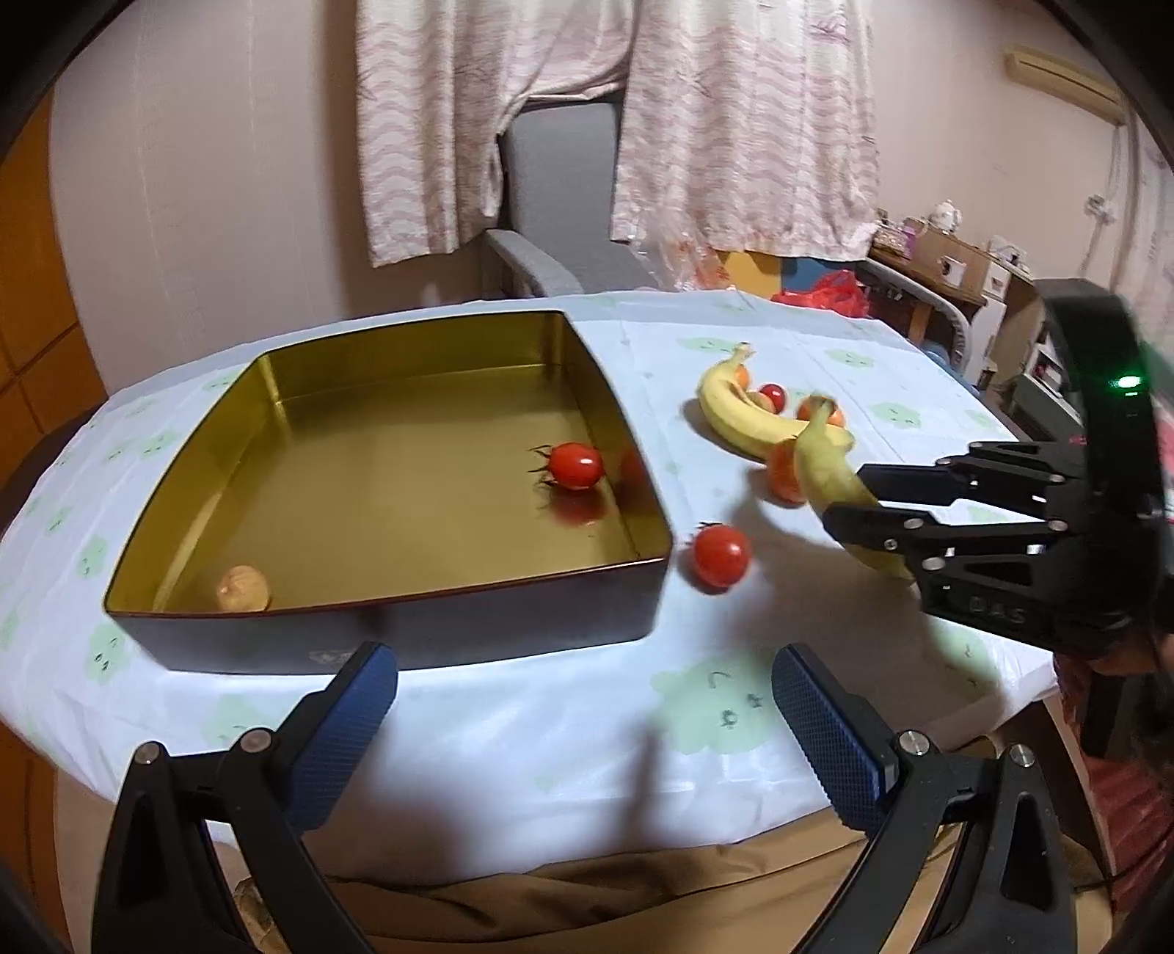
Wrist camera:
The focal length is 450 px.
Suppose you list the objects from nearest to farthest relative to the camera. Is the small pale fruit at pixel (243, 588) listed earlier than the tomato at pixel (574, 465)?
yes

Would the small pale fruit at pixel (243, 588) mostly fit inside a crop of the image's left half?
yes

